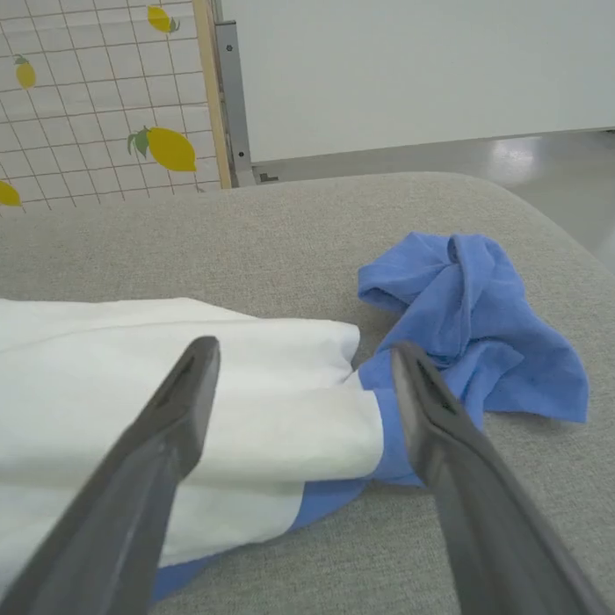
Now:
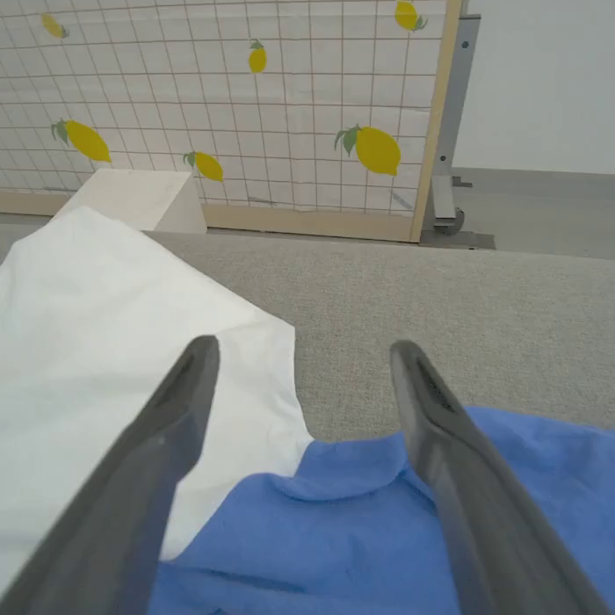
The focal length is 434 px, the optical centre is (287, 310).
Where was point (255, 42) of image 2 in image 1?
[18, 58]
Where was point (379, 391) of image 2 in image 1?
[123, 290]
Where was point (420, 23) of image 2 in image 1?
[174, 25]
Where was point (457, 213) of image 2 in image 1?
hidden
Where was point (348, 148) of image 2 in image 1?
[142, 150]
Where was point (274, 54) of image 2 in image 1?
[41, 67]
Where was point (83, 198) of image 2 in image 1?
out of view
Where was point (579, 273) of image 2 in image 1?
[308, 183]
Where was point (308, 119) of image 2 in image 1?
[95, 127]
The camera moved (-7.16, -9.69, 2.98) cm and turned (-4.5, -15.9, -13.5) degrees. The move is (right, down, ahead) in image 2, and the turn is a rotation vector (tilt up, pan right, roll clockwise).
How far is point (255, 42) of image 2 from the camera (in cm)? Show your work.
In image 1: (18, 58)
Lens distortion: too large to triangulate
Depth ≈ 68.3 cm
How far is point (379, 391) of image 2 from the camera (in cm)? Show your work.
In image 1: (123, 290)
Lens distortion: small
With the camera's turn undone = (123, 290) rotated by (4.5, 15.9, 13.5) degrees = (261, 236)
Shift in y = 236 - 391 = -155 px
Pixels from centre = 236 - 310 = -74 px
Depth = (focal length · move down - pixels from centre · move ahead) / shift = (434 · (-9.69) - (-74) · 2.98) / (-155) = (-4205.46 - (-220.52)) / (-155) = -3984.94 / (-155) = 25.7 cm
